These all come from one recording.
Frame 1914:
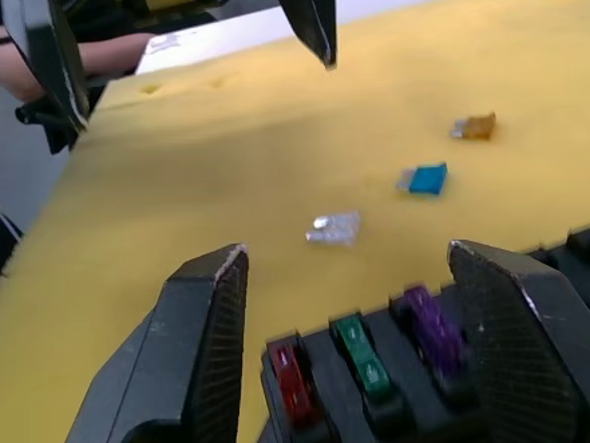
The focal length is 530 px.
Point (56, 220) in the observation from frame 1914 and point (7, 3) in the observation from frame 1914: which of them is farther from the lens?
Point (56, 220) in the observation from frame 1914.
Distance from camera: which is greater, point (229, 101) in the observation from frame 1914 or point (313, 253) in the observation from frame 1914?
Point (229, 101) in the observation from frame 1914.
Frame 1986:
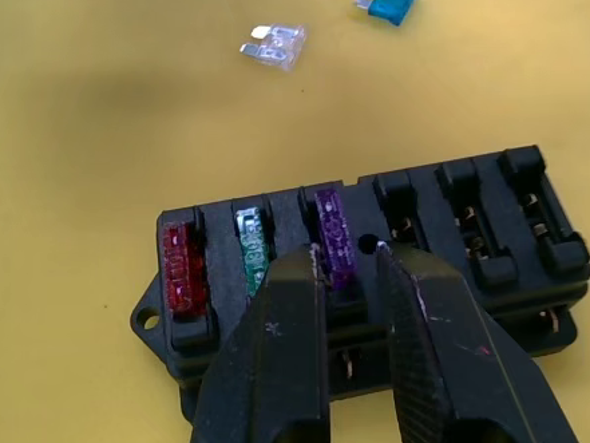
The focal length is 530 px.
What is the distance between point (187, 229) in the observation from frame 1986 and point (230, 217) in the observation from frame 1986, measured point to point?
About 1.0 cm.
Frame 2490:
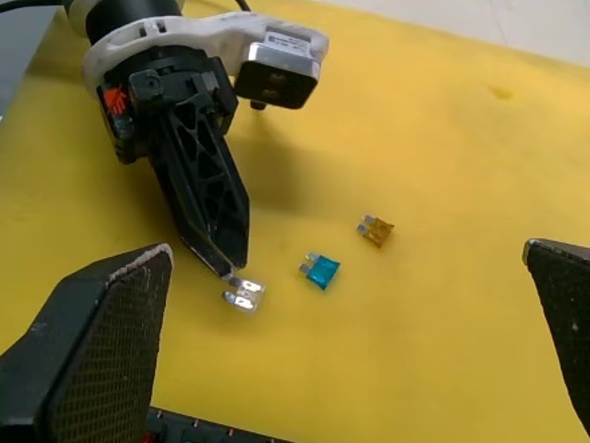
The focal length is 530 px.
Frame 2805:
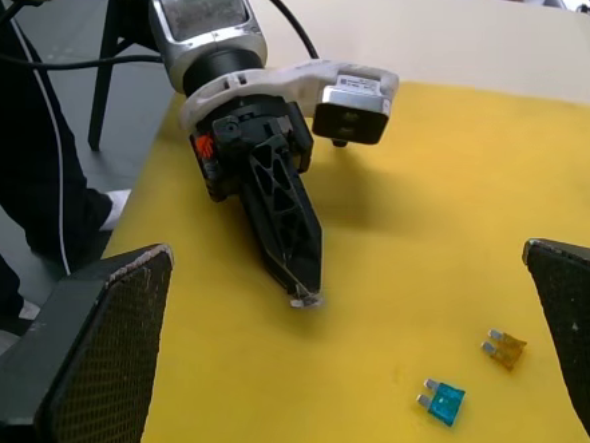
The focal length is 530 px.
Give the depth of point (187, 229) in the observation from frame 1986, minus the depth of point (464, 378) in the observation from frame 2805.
-13.9 cm.
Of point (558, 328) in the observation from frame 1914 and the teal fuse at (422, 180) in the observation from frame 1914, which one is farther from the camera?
The teal fuse at (422, 180) in the observation from frame 1914.
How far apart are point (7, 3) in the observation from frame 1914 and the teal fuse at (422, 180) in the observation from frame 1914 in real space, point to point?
About 15.7 cm.
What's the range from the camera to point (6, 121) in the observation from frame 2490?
About 28.7 cm.
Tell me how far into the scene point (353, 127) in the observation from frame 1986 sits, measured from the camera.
About 15.8 cm.
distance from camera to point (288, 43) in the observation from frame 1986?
About 17.4 cm.
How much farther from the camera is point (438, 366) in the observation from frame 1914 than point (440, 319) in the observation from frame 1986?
3.6 cm.
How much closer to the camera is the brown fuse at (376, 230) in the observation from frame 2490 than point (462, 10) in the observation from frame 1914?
9.5 cm.
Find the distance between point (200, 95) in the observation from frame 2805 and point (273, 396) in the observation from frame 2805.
About 15.3 cm.
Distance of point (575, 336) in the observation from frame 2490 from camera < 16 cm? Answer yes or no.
Yes.
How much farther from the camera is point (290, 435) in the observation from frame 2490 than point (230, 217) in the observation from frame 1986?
10.8 cm.
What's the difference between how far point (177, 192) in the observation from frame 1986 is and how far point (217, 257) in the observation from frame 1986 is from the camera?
About 3.3 cm.
